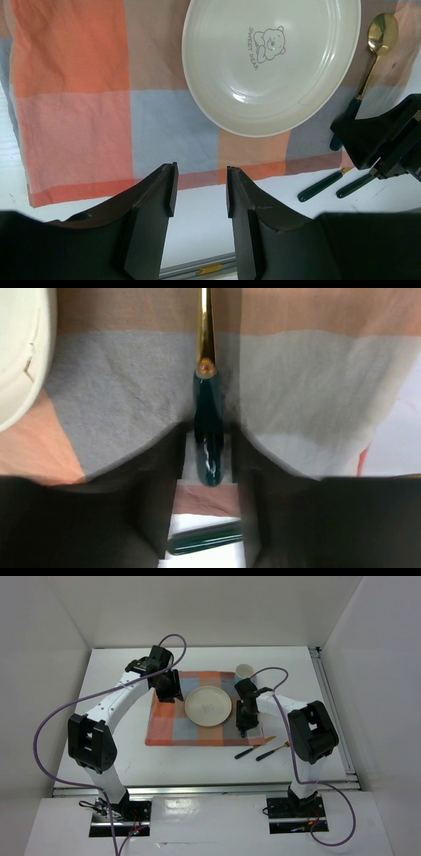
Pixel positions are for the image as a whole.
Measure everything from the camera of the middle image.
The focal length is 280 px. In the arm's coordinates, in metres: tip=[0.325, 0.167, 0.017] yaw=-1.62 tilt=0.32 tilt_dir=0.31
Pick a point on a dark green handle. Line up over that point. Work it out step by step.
Dark green handle: pixel (210, 432)
Where the gripper would land: (207, 429)
Error right in the image ≈ 0.003 m
Error up in the image ≈ 0.011 m
Image right, in the arm's axes = (cos(yaw), sin(yaw)) = (cos(-1.62), sin(-1.62)) = (-0.049, -0.999)
Image up, in the arm's axes = (-sin(yaw), cos(yaw)) = (0.999, -0.049)
Move = error right × image right + error up × image up = 0.003 × (-0.049, -0.999) + 0.011 × (0.999, -0.049) = (0.011, -0.004) m
Target = tip + move = (0.325, 0.167) + (0.011, -0.004) = (0.336, 0.163) m
Distance to move = √(0.011² + (-0.004)²) = 0.012 m
Lined up before the move (within 0.02 m)? 0.012 < 0.02, so yes
